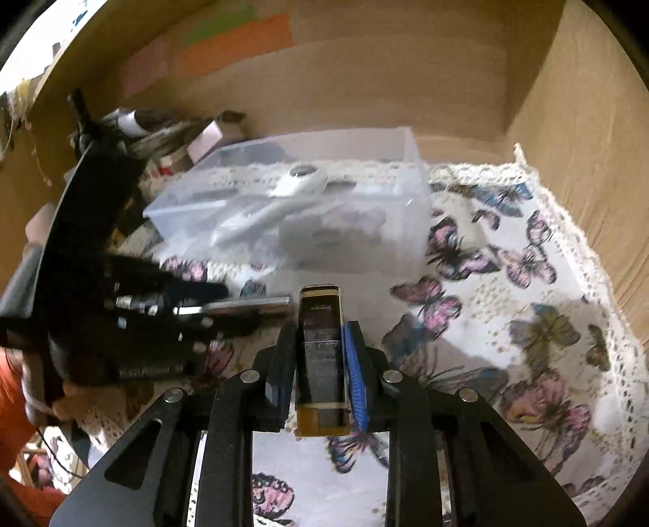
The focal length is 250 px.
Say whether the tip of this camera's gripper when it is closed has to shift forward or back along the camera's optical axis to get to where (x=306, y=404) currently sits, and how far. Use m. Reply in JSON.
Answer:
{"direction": "back", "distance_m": 0.037}

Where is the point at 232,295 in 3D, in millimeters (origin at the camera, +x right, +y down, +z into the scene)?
(-74, 22, 206)

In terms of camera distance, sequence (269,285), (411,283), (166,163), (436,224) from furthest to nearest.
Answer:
(166,163) > (436,224) > (269,285) > (411,283)

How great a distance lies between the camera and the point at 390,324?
0.540ft

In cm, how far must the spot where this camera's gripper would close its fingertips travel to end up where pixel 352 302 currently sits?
6.0

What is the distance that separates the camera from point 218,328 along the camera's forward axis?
0.468ft

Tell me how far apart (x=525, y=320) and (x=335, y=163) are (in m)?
0.28

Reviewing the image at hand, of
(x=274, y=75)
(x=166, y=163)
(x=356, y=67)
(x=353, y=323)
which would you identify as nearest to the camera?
(x=353, y=323)

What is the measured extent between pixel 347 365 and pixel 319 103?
0.37 meters

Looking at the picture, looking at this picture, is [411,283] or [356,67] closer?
[411,283]

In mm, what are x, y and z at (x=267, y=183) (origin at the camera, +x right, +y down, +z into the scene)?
(-73, -124, 339)

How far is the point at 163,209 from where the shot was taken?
193 millimetres

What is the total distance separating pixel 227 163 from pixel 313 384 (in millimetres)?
325

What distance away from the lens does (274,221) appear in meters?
0.18

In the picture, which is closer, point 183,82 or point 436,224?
point 436,224

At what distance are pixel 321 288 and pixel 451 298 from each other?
104 millimetres

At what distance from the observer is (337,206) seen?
0.15 m

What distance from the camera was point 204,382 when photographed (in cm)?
15.2

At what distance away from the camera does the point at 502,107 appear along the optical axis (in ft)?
0.78

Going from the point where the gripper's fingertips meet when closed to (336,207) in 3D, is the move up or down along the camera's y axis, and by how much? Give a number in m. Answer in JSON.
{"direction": "up", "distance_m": 0.076}

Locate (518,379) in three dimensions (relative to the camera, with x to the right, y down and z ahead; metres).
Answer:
(0.122, 0.067, 0.106)

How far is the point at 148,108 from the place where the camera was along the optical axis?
34.3 centimetres

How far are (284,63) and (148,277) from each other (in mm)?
343

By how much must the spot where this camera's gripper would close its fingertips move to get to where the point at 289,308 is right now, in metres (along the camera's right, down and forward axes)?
(-0.022, -0.008, 0.054)

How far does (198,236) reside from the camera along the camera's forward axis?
21.2cm

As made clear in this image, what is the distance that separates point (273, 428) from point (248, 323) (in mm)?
111

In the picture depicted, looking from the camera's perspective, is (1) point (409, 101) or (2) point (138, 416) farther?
(1) point (409, 101)
